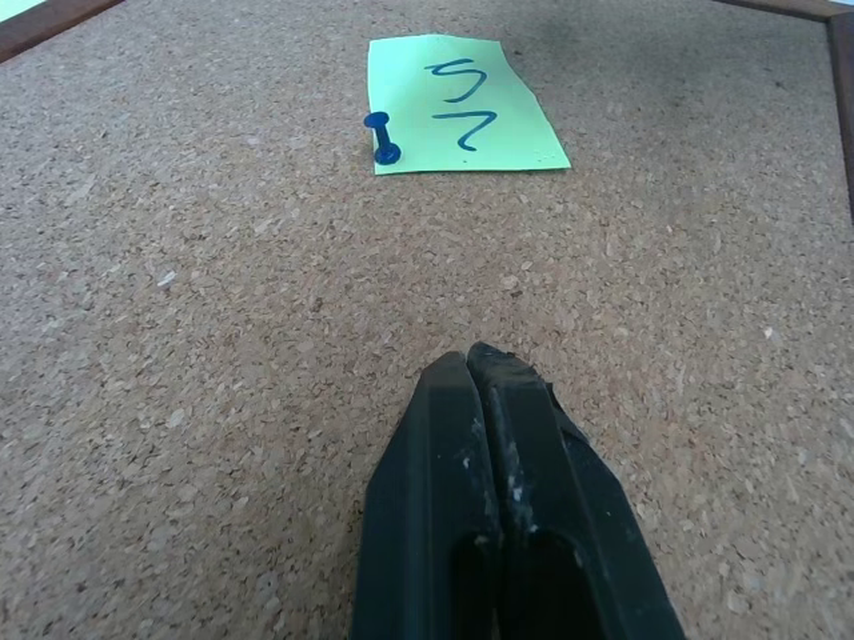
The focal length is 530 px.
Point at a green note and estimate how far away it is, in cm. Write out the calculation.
Location: (462, 104)
Edges: (369, 106), (537, 101)
Span in the image = sqrt((537 - 369)^2 + (106 - 101)^2) = 168 px
True span ≈ 5.4 cm
Distance from the camera = focal length * true span / span in the image = 530 * 5.4 / 168 = 17.0 cm
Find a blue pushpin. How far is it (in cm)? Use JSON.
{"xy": [386, 143], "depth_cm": 14.3}
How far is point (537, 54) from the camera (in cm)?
19.0
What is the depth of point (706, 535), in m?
0.089
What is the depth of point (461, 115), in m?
0.162
